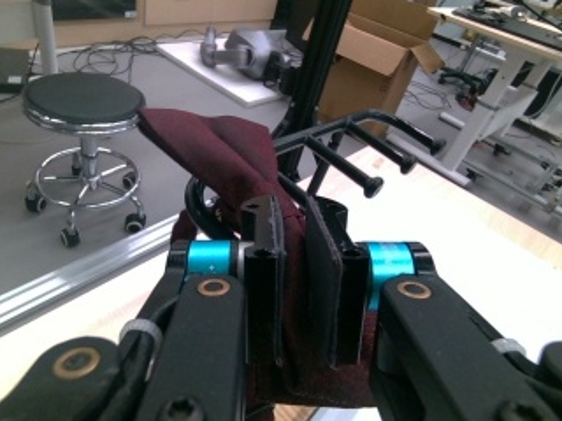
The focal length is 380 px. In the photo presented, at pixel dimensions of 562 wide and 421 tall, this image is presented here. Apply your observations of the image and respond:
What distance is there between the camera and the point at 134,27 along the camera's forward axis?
8.302 feet

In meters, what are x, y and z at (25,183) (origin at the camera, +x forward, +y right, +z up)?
(1.229, -0.874, 0.093)

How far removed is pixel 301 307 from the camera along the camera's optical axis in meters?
0.097

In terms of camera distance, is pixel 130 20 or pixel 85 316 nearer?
pixel 85 316

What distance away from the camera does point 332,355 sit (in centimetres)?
8.5

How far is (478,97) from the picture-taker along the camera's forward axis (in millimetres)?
3216

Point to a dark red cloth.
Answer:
(232, 153)

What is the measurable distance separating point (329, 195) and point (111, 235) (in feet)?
2.844

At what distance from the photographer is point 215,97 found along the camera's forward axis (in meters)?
2.148

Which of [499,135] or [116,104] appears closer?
[116,104]

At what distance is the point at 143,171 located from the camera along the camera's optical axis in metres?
1.466

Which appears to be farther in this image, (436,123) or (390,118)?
(436,123)

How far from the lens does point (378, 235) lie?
479mm

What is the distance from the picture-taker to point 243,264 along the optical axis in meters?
0.081

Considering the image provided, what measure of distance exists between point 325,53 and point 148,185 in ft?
2.605

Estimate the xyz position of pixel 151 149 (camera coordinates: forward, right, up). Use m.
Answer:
(1.596, -0.555, 0.261)

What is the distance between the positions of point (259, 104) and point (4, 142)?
127.6 centimetres
